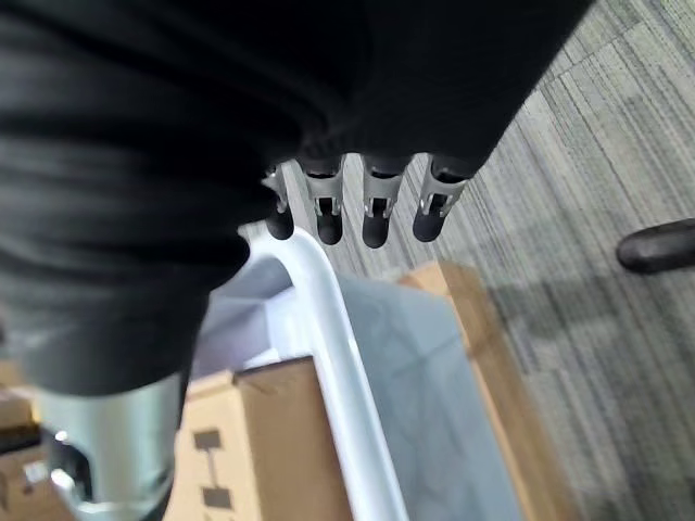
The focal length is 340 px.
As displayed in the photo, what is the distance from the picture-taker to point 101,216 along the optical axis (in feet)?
0.187

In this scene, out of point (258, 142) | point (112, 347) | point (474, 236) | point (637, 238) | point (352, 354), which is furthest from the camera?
point (474, 236)

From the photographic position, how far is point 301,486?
0.759 feet

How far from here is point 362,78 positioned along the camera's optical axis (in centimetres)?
6.7

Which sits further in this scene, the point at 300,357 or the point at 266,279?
the point at 266,279

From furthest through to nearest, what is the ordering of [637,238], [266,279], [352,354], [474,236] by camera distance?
1. [474,236]
2. [637,238]
3. [266,279]
4. [352,354]

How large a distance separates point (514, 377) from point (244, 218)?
0.572m

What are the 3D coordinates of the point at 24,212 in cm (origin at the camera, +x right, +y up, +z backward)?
(-5.6, 1.2, -6.2)

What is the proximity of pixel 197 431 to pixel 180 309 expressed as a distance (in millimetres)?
222

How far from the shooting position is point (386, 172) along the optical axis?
135 millimetres

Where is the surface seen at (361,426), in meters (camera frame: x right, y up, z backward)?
(0.020, -0.101, -0.233)

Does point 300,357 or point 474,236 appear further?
point 474,236

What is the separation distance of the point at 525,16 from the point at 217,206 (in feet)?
0.224

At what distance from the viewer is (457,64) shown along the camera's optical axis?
0.073 meters

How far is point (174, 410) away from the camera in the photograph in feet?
0.372

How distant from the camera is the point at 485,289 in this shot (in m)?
0.595

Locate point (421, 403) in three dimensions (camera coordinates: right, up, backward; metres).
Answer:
(0.083, -0.116, -0.315)

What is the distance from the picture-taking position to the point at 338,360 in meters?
0.247

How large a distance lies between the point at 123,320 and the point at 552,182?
62.9cm

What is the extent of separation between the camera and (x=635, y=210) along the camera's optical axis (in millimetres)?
486

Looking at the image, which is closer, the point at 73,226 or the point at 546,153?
the point at 73,226

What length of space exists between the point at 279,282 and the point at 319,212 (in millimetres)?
173

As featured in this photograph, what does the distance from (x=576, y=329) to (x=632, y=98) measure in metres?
0.343
